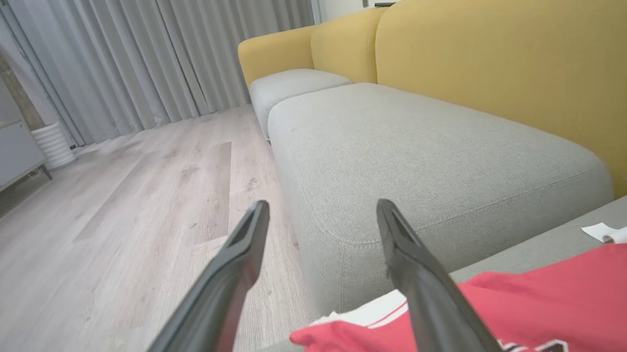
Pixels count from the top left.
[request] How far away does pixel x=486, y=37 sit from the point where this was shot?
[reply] Pixel x=486, y=37 sits 0.71m from the camera.
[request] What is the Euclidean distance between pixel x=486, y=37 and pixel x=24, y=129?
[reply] From pixel x=486, y=37 to pixel x=24, y=129 it is 2.82m.
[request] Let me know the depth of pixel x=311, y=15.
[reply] The distance from the camera to pixel x=311, y=15 is 3.07m.
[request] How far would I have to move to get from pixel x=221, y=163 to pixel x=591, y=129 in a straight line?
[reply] The straight-line distance between pixel x=221, y=163 and pixel x=591, y=129 is 1.62m.
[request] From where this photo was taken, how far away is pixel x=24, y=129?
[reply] The camera's distance to pixel x=24, y=129 comes out to 1.91m.
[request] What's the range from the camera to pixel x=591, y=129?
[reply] Pixel x=591, y=129 is at a depth of 0.51m.
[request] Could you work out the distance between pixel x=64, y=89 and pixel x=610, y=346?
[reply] The distance of pixel x=64, y=89 from pixel x=610, y=346 is about 3.85m.
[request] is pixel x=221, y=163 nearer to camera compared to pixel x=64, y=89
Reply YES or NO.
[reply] YES
